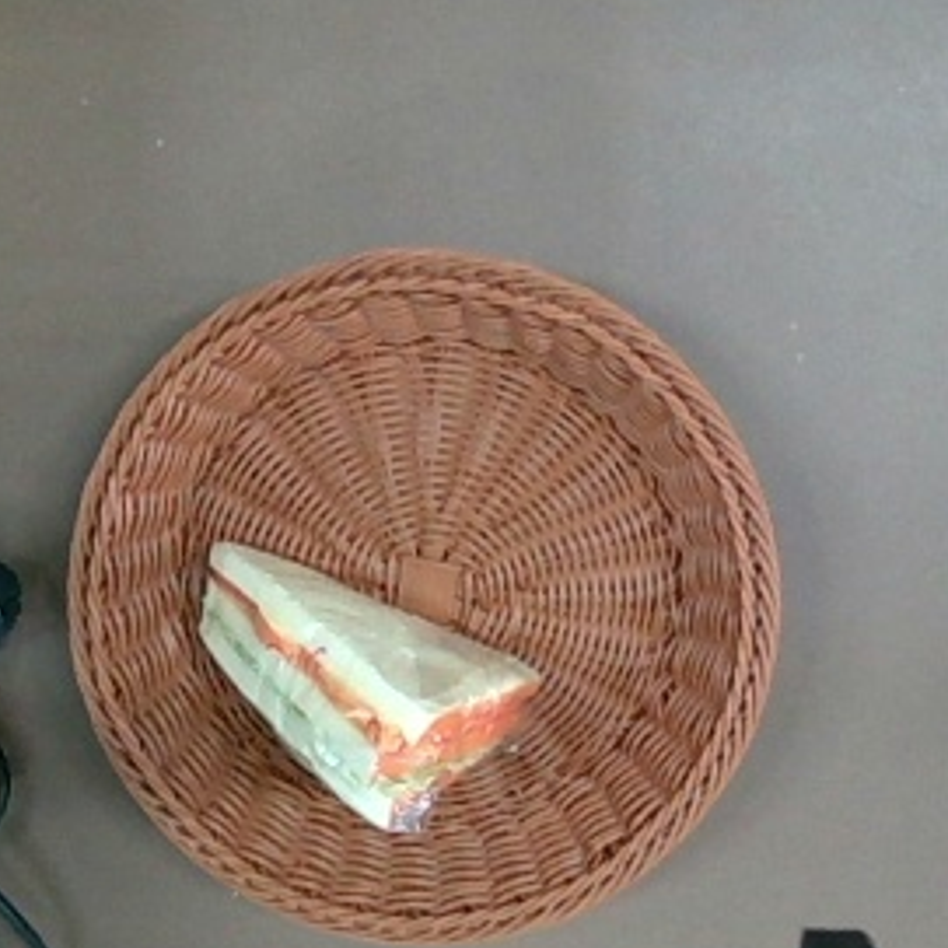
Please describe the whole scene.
A round woven basket sits on a grey-brown surface, with a wedge-shaped sandwich in clear wrapping lying in its lower left part. The sandwich has pale bread with orange-red and green filling. Parts of some dark objects show at the left edge and the bottom right corner.
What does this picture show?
It shows a wrapped sandwich wedge lying in a round, reddish-brown wicker basket on a plain grey surface.
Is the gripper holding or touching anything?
No, the gripper doesn't appear to be holding or touching anything.
Set the gripper width for the basket at <592, 411>: how wide is it? Report lengths in cm.
29.2
